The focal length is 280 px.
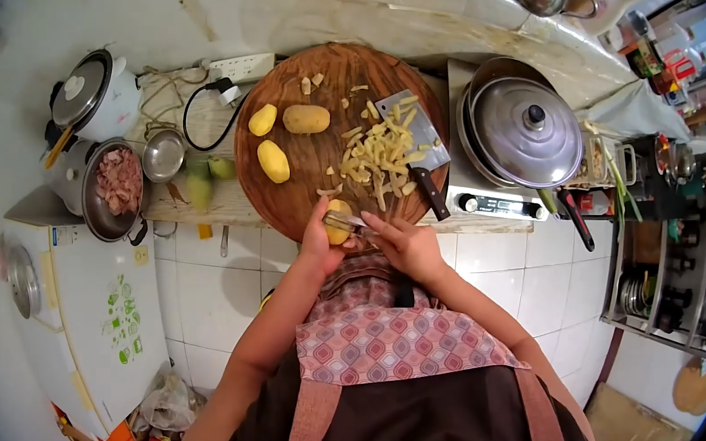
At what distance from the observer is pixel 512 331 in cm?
34.8

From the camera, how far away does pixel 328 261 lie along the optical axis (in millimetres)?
423

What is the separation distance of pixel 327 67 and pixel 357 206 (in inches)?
12.51

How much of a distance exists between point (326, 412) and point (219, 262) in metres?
1.278

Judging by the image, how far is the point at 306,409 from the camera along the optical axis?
0.170 m

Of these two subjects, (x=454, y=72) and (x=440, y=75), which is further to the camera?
(x=440, y=75)

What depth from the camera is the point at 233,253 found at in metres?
1.239

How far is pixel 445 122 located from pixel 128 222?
838 mm

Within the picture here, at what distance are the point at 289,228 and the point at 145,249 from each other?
3.420ft

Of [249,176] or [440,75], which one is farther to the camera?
[440,75]

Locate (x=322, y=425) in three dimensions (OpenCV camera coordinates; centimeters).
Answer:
(-2.1, 15.7, 16.6)

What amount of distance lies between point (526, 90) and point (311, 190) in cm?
56.2

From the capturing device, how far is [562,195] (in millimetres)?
500

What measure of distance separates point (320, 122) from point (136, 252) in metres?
1.150

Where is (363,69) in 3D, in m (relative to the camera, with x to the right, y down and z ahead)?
(0.026, -0.334, 0.545)

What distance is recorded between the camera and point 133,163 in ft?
1.761

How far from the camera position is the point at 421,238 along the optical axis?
1.283ft

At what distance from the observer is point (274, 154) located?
51.0 centimetres

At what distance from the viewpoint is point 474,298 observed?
1.281ft

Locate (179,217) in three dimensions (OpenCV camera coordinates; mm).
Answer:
(-435, -2, 596)
